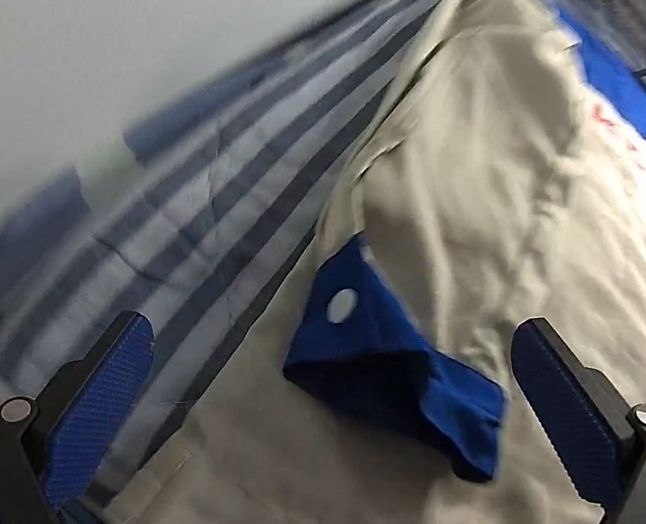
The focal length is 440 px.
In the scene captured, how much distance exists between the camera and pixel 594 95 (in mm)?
457

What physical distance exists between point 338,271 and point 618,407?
5.32 inches

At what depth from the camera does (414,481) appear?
0.579 ft

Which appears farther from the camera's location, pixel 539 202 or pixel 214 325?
pixel 539 202

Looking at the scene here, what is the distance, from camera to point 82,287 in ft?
0.538

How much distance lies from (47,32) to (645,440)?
0.600ft

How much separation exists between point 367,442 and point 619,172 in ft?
1.313

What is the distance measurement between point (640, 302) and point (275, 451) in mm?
321

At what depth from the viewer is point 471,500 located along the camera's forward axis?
18.2cm

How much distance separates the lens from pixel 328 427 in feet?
0.570

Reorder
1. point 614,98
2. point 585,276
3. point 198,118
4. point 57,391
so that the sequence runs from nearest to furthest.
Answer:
1. point 57,391
2. point 198,118
3. point 585,276
4. point 614,98

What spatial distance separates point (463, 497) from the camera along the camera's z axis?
0.181m

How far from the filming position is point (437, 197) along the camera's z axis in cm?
25.1

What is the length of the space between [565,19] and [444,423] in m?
0.763

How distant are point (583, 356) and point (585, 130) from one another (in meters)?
0.259

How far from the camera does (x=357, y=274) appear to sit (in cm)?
18.6

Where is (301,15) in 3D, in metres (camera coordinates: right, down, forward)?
(-0.015, -0.159, 0.254)

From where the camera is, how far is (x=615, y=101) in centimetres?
48.2

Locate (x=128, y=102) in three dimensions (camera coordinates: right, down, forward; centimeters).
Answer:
(-8.7, -6.8, 17.4)

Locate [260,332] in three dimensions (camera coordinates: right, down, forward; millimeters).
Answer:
(-25, 29, 180)

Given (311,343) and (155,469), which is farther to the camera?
(311,343)

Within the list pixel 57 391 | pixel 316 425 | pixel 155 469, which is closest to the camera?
pixel 57 391

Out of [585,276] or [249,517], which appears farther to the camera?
[585,276]
